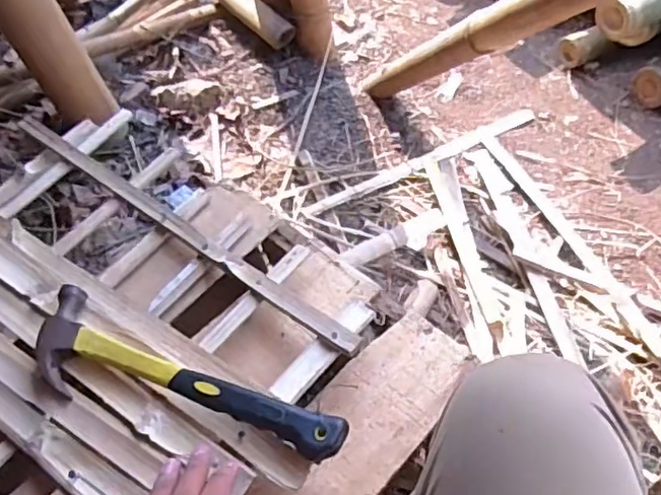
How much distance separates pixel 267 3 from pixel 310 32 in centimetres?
13.6

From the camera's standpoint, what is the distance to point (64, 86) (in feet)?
3.555

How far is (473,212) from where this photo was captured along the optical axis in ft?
3.445

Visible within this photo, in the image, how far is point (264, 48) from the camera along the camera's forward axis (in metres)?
1.315

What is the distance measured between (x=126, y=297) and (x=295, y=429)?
0.768 feet

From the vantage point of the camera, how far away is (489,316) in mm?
891

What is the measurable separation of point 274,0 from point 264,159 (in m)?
0.366

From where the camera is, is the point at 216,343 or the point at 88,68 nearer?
the point at 216,343

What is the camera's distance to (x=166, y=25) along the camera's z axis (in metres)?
1.344

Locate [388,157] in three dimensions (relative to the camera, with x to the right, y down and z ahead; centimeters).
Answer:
(10.7, -16.5, 113.7)

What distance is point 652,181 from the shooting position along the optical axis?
1.063 m

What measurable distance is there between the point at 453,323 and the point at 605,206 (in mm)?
363

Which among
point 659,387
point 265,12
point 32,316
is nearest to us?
point 32,316

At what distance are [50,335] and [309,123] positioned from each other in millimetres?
754

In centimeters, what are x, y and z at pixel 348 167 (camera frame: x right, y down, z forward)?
(3.4, -14.5, 112.7)

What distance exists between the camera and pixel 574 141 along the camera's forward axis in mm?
1133

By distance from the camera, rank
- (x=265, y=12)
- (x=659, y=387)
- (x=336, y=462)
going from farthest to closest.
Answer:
(x=265, y=12) → (x=659, y=387) → (x=336, y=462)

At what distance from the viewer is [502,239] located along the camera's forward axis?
3.255 ft

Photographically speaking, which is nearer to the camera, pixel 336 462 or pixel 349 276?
pixel 336 462

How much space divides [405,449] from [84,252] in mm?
766

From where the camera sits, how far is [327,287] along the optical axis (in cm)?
58.0

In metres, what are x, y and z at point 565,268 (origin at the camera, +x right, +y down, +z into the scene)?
(0.365, 0.032, 0.949)

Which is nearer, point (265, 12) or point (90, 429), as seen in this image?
point (90, 429)
